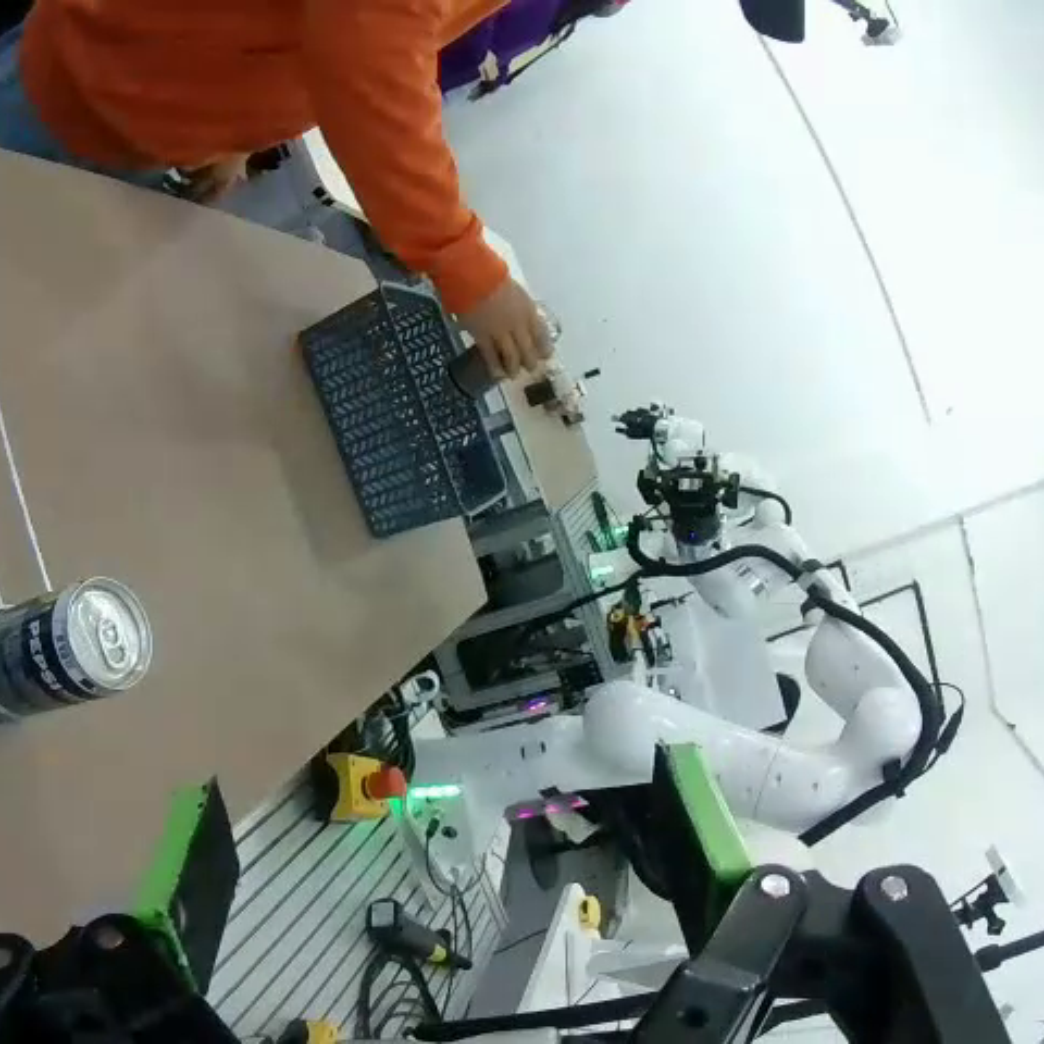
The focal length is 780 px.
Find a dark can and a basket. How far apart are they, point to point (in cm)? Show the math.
Dark can: at (70, 647), depth ≈ 32.9 cm
Basket: at (418, 455), depth ≈ 92.2 cm
Difference in the image plane ≈ 22.6 cm
Depth difference = 92.2 - 32.9 = 59.3 cm
Distance = sqrt(difference in the image plane^2 + depth difference^2) = sqrt(22.6^2 + 59.3^2) = 63.5 cm
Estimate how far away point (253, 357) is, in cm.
83.5
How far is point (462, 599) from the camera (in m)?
1.18
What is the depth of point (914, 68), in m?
3.20
